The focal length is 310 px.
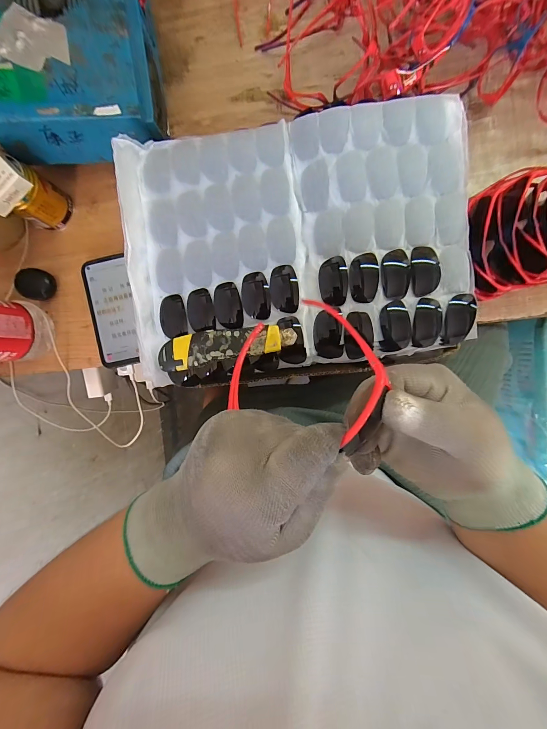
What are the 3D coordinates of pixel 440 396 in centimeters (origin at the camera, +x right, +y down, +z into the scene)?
(10.9, 2.1, 20.3)

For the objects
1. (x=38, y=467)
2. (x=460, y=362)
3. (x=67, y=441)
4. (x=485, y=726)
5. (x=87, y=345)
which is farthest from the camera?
(x=67, y=441)

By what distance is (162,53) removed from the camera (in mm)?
464

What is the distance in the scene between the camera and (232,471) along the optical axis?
0.156 metres

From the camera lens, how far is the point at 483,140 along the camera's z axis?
1.448 ft

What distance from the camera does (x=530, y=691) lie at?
17.3cm

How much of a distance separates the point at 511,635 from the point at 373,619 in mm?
88

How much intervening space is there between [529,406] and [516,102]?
18.10 inches

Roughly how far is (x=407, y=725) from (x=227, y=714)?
9.1 centimetres

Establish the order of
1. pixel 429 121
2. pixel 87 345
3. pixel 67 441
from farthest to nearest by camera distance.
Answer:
pixel 67 441 → pixel 87 345 → pixel 429 121

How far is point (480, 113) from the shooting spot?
439mm

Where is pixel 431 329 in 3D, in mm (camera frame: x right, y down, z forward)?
(195, -43, 382)

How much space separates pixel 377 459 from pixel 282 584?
0.361 feet

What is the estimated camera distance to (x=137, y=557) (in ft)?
0.641

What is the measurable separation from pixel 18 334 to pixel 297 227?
1.306ft

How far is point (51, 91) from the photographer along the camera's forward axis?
1.199ft

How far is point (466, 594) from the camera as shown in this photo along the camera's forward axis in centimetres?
22.3

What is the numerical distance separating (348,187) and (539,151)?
1.061ft

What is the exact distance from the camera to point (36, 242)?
19.13 inches

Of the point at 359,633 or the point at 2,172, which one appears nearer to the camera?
the point at 359,633

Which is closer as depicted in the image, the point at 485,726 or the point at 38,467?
the point at 485,726

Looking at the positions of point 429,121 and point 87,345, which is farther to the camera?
point 87,345

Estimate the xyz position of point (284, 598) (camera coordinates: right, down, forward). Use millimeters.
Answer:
(7, 156, 206)
